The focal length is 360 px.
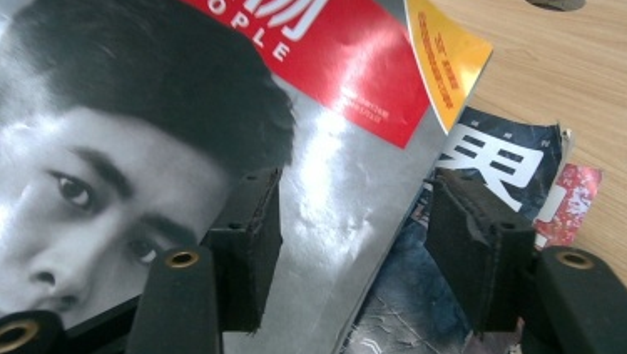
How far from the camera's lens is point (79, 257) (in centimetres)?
12.6

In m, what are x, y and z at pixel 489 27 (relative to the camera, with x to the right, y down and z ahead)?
(0.132, -0.112, 0.265)

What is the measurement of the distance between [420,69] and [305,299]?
0.10 metres

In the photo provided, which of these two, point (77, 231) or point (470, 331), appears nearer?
point (470, 331)

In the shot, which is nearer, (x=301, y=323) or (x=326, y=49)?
(x=301, y=323)

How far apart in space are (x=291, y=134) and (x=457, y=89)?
0.222 ft

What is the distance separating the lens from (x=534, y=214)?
124mm

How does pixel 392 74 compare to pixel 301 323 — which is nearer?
pixel 301 323

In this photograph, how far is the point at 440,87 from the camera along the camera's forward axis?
14.0cm

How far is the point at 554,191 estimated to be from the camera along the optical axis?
14.1cm

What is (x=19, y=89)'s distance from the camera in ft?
0.41

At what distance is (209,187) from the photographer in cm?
13.1

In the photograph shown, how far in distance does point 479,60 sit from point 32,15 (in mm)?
165

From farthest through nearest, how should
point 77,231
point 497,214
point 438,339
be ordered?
point 77,231, point 438,339, point 497,214

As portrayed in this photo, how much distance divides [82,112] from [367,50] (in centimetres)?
10.6

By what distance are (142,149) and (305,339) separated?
8.6 cm

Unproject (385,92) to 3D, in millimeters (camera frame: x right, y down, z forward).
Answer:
(28, -33, 139)

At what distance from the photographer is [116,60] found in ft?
0.43

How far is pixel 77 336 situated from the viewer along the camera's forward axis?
60 mm

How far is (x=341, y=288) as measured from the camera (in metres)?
0.12

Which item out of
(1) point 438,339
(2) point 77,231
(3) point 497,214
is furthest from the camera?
(2) point 77,231

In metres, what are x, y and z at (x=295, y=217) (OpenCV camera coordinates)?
(-0.006, 0.014, 0.128)
